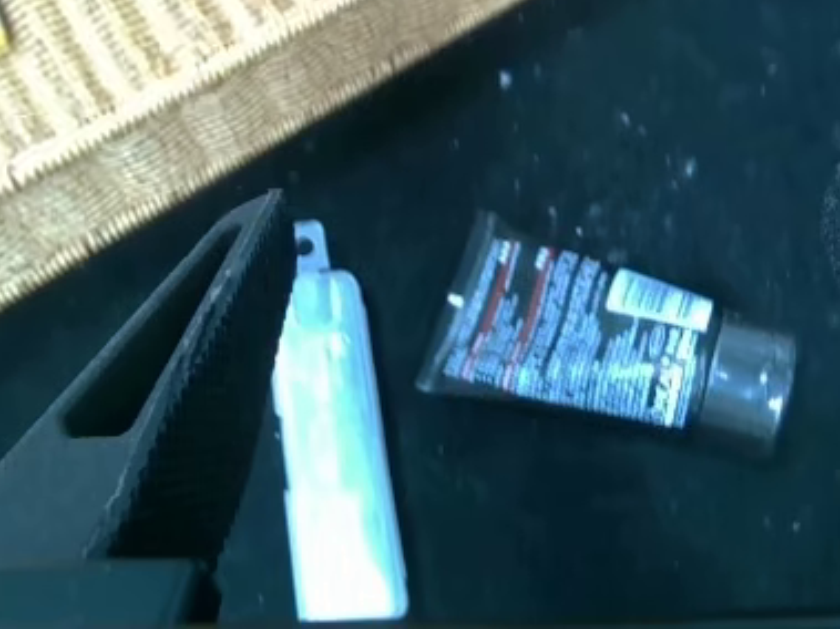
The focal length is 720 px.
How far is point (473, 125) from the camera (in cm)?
31.4
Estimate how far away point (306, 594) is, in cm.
23.8
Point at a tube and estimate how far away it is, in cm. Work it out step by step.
Location: (575, 337)
Edge pixels: (445, 298), (783, 413)
Apparent span = sqrt((783 - 445)^2 + (413 - 298)^2) = 357 px
Real span ≈ 12.9 cm
Distance from the camera = focal length * real span / apparent span = 720 * 12.9 / 357 = 26.0 cm
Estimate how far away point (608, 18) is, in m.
0.337
